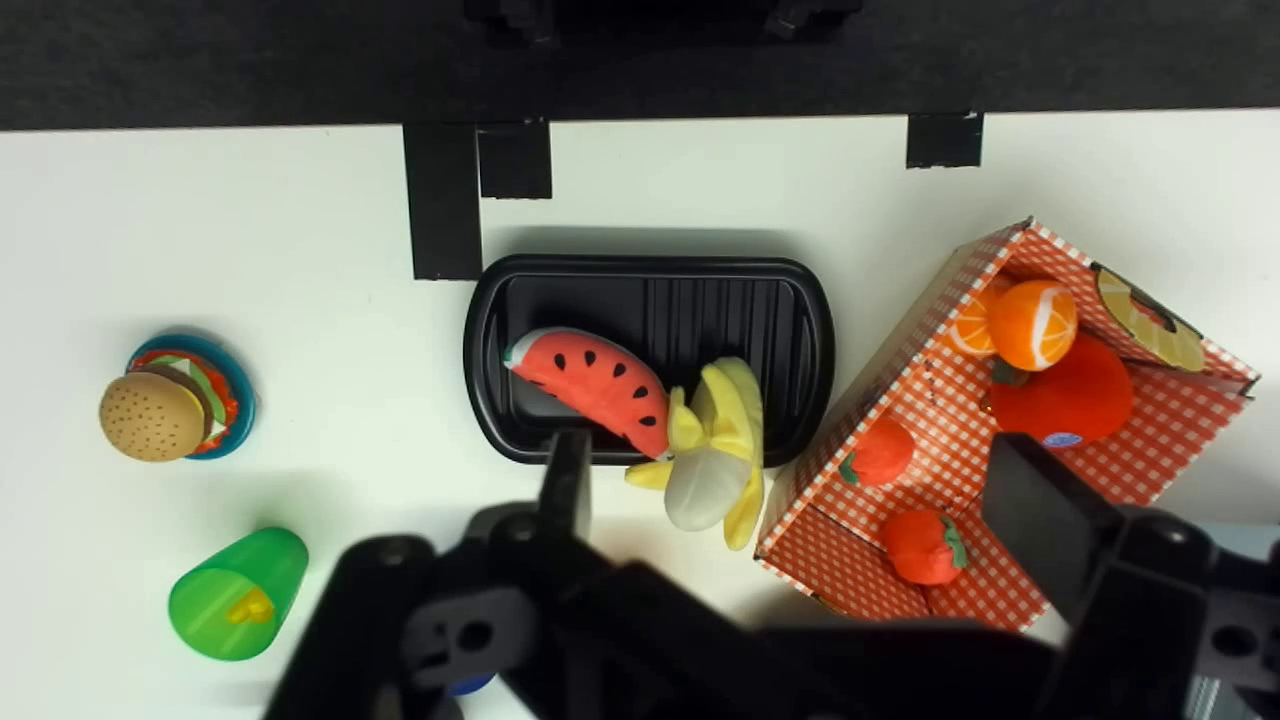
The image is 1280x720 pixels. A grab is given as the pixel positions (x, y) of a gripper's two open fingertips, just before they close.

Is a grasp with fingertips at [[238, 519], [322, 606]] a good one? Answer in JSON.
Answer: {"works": false, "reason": "slips"}

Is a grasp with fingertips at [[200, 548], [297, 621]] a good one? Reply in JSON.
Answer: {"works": true}

